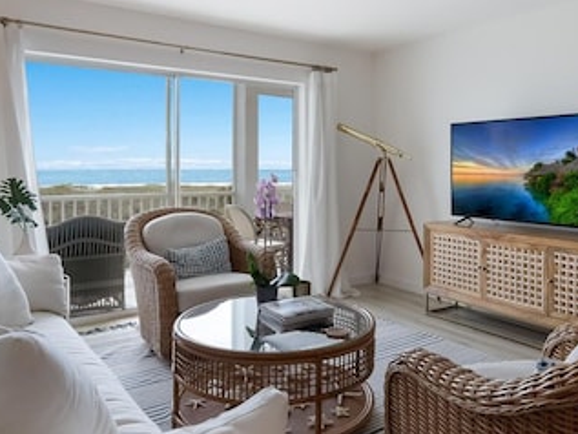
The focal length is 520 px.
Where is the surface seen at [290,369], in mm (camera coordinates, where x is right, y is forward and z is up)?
(11, 2142, -608)

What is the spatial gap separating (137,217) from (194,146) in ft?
3.36

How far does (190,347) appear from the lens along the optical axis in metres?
2.16

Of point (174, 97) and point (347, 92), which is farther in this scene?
point (347, 92)

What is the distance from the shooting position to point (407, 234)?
4955 millimetres

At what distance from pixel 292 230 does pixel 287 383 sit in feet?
9.74

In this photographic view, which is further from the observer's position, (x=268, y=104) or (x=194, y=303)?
(x=268, y=104)

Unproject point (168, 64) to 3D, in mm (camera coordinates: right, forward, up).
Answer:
(-936, 4039, 1199)

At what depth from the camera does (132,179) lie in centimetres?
439

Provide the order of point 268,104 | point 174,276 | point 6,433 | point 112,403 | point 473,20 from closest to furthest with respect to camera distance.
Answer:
point 6,433, point 112,403, point 174,276, point 473,20, point 268,104

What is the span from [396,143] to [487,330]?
2.03m

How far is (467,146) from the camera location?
3953 millimetres

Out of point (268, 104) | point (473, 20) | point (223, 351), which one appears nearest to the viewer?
point (223, 351)

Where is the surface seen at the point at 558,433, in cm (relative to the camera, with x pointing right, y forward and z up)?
(63, 121, -50)

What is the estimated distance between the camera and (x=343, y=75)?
4979 millimetres

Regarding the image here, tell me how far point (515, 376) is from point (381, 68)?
12.9 feet

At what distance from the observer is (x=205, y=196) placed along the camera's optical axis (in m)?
4.63

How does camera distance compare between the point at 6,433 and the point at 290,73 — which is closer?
the point at 6,433

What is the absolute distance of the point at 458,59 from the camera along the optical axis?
4267mm

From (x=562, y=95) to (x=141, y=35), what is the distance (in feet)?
10.2

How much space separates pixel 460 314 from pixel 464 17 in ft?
7.69

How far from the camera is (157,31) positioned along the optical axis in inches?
155

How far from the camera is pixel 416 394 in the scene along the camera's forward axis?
1642 millimetres
